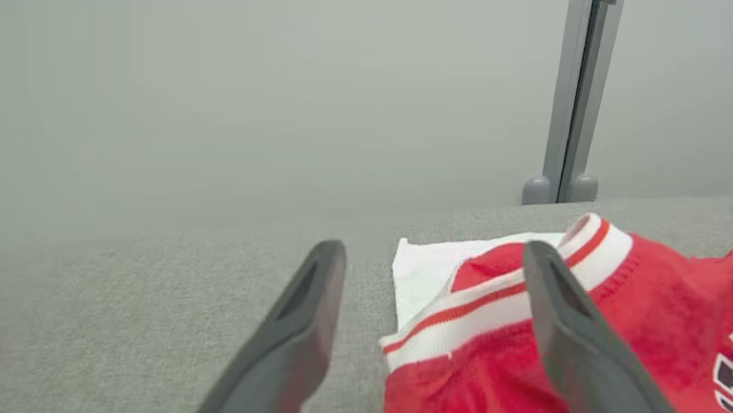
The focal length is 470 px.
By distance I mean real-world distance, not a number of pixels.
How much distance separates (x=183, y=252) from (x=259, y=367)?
0.926 feet

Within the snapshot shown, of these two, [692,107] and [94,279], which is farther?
[692,107]

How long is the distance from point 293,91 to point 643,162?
0.485 m

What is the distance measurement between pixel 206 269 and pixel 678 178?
0.648 m

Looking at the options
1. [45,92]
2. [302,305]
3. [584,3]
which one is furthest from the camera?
[45,92]

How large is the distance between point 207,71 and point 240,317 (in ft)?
1.259

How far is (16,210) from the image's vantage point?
2.152 feet

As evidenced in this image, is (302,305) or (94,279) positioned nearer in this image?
(302,305)

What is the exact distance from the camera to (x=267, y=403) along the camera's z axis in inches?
2.75

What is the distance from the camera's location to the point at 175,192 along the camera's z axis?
2.114ft

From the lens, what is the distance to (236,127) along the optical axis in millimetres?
598

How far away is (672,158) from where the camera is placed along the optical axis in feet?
1.997

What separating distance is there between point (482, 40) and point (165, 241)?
39.9cm

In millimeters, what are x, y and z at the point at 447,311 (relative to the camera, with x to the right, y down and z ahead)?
(27, 36, 152)

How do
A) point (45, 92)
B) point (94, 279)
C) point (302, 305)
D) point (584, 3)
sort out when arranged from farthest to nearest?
point (45, 92) > point (584, 3) > point (94, 279) > point (302, 305)

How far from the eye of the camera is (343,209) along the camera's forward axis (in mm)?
653

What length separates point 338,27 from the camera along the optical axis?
0.537 meters

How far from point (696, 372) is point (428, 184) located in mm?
497

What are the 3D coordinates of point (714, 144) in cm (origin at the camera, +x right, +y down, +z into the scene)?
(49.6, -9.1, 59.5)

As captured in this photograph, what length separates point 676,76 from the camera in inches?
21.67

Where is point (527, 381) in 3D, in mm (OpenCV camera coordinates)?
(54, 59, 147)

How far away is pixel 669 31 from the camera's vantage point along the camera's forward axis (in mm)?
522
